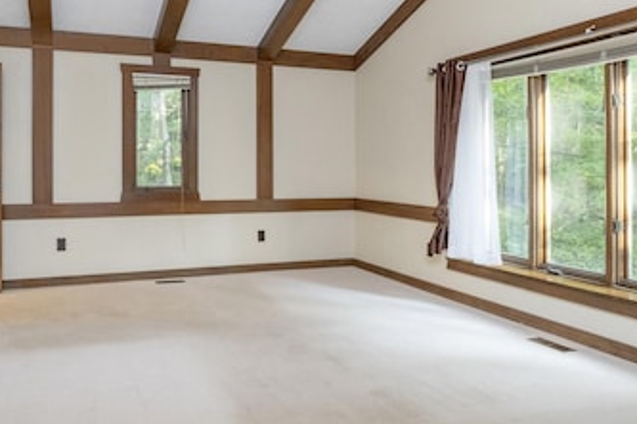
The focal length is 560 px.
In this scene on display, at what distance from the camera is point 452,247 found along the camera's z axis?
16.4ft

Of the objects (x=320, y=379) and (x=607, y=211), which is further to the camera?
(x=607, y=211)

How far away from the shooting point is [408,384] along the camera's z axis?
3212mm

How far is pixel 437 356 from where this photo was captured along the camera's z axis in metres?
3.69

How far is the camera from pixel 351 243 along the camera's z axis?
265 inches

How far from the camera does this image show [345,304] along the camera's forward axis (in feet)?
16.1

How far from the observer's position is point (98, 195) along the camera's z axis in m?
5.42

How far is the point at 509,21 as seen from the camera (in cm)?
431

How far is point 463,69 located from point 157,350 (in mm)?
3254

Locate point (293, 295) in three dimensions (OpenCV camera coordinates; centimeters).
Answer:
(-25, 73, 517)

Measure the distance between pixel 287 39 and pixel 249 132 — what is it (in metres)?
1.10

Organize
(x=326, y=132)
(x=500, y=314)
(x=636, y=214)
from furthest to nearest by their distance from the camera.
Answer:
(x=326, y=132) > (x=500, y=314) > (x=636, y=214)

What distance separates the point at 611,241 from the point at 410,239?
2033mm

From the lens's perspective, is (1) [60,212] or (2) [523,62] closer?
(2) [523,62]

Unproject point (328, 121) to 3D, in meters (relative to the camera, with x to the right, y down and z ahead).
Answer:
(0.09, -1.07, 6.47)

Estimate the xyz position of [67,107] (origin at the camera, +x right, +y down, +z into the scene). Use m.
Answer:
(-2.47, -1.02, 5.22)

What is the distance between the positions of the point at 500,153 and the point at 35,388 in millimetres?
3766

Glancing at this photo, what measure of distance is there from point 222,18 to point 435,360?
3.67 metres

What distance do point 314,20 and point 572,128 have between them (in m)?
2.67

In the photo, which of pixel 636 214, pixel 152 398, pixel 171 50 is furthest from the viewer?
pixel 171 50

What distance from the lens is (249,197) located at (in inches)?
242

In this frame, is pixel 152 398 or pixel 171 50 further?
pixel 171 50

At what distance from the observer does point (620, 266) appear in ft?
12.9
